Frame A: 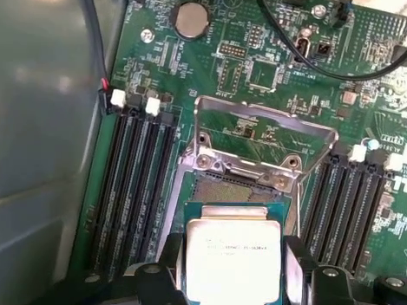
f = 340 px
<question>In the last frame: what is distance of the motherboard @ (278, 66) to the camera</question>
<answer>The motherboard @ (278, 66) lies at roughly 201 mm from the camera.</answer>
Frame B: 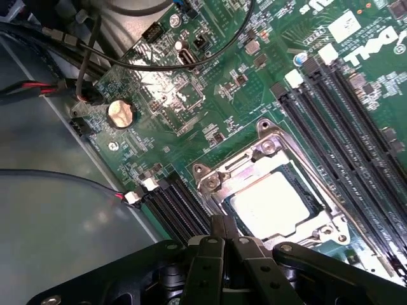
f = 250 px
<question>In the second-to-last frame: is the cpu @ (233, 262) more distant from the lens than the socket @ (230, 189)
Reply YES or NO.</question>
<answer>NO.</answer>
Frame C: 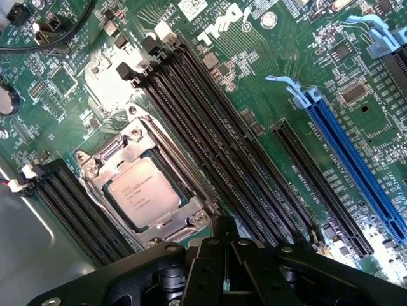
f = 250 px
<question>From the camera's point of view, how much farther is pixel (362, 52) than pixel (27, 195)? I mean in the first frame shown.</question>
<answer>Pixel (362, 52) sits deeper in the scene than pixel (27, 195), by 36 mm.</answer>
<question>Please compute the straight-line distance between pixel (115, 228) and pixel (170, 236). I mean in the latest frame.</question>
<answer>The vector from pixel (115, 228) to pixel (170, 236) has a length of 49 mm.</answer>
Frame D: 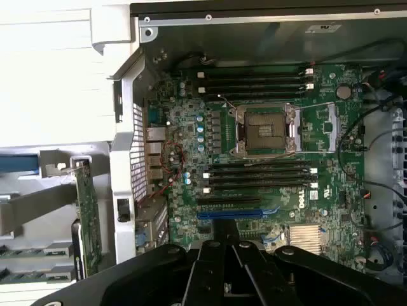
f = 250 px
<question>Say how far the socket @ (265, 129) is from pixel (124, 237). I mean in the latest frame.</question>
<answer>The direct distance between the socket @ (265, 129) and pixel (124, 237) works out to 239 mm.</answer>
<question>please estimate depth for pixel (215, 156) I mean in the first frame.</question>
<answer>Pixel (215, 156) sits 204 mm from the camera.</answer>
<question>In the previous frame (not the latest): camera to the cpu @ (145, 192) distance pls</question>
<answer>The camera is separated from the cpu @ (145, 192) by 167 mm.</answer>
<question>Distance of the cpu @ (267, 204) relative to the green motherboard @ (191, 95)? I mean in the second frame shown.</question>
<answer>The distance separating the green motherboard @ (191, 95) and the cpu @ (267, 204) is roughly 91 mm.</answer>
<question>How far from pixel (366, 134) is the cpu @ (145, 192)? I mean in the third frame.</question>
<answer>The real-world distance between the cpu @ (145, 192) and pixel (366, 134) is approximately 135 mm.</answer>
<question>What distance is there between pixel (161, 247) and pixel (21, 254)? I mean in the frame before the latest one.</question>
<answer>Pixel (21, 254) lies at a distance from pixel (161, 247) of about 139 mm.</answer>
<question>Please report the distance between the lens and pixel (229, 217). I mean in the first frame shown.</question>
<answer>Pixel (229, 217) sits 147 mm from the camera.</answer>
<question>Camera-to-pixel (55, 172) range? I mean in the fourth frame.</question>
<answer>The picture puts pixel (55, 172) at a depth of 252 mm.</answer>
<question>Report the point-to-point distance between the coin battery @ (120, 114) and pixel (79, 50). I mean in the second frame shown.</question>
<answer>A string stretched from the coin battery @ (120, 114) to pixel (79, 50) would measure 69 mm.</answer>
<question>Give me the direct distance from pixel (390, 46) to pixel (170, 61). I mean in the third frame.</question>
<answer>The straight-line distance between pixel (390, 46) and pixel (170, 61) is 105 mm.</answer>
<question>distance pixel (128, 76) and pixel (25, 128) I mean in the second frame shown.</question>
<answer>The segment joining pixel (128, 76) and pixel (25, 128) has a length of 76 mm.</answer>
